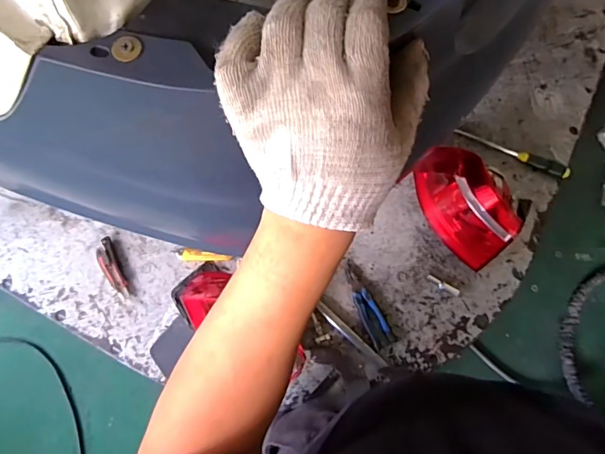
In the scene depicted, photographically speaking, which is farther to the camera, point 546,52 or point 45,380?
point 45,380

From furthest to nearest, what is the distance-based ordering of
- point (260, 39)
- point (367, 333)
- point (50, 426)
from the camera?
1. point (50, 426)
2. point (367, 333)
3. point (260, 39)

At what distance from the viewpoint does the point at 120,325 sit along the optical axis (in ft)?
3.18

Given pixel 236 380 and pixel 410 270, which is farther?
pixel 410 270

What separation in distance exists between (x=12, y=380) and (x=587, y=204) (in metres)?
2.10

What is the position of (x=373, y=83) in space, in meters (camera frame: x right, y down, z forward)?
(0.039, -0.080, 0.240)

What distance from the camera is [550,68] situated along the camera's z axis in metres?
1.19

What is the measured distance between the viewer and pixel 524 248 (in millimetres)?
1057

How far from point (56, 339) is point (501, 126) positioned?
1509mm

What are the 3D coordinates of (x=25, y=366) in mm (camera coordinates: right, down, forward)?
(-931, 468, 1425)

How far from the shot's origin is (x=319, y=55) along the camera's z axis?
0.783ft

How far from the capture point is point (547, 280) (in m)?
1.58

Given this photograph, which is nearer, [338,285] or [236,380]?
[236,380]

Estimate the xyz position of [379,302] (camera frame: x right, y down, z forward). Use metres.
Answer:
(0.176, 0.171, 1.013)

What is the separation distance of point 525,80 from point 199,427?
4.061 feet

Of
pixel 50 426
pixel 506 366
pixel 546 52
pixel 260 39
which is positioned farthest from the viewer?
pixel 506 366

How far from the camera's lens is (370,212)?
11.08 inches

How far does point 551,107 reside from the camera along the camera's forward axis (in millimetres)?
1176

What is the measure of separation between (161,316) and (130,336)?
78 mm

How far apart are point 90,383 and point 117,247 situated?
64.1cm

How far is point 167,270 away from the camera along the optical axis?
1007 mm

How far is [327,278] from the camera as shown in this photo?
0.983 ft

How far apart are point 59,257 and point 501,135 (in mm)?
1147
